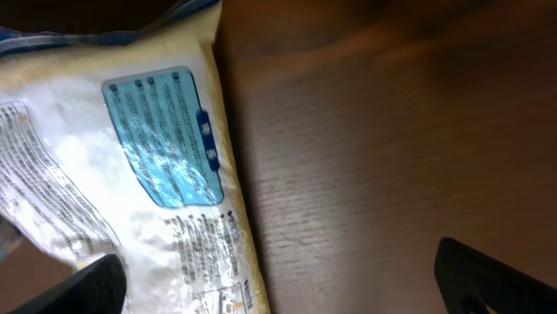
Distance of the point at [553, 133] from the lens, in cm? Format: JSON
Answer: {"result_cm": 14.3}
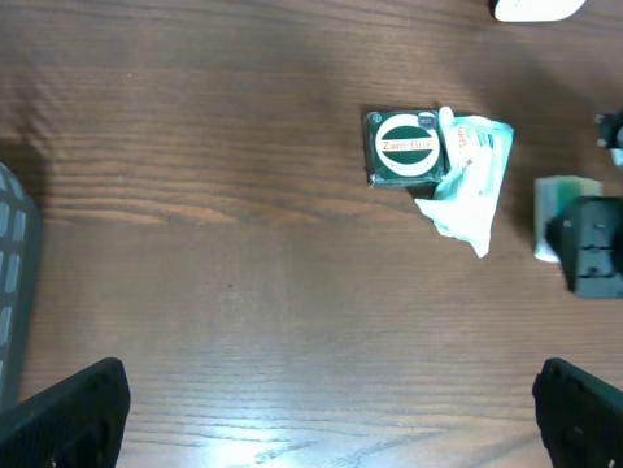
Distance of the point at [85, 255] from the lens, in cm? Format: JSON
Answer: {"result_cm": 35.5}
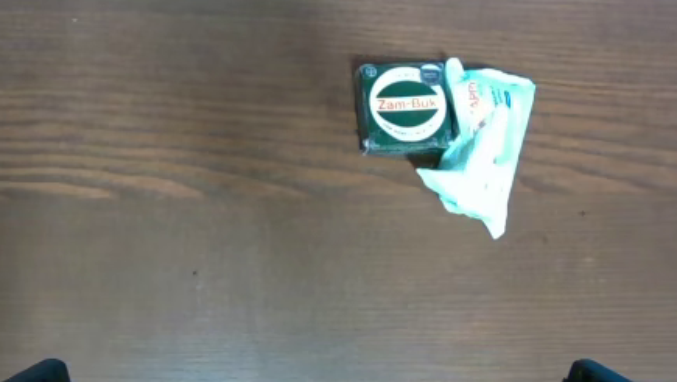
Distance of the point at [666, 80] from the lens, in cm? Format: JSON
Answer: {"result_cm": 43.4}
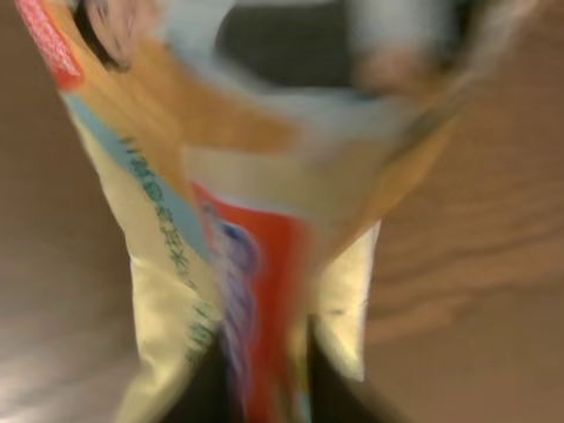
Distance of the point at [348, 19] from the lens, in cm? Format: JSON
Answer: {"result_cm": 21.4}
